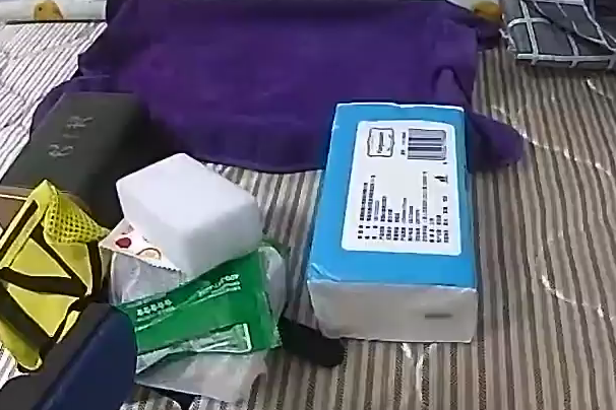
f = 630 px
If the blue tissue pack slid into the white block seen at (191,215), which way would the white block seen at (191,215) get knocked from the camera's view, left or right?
left
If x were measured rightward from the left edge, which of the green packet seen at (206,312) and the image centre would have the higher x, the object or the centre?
the centre
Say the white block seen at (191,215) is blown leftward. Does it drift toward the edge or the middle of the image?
the edge
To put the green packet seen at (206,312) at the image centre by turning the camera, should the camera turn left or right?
left
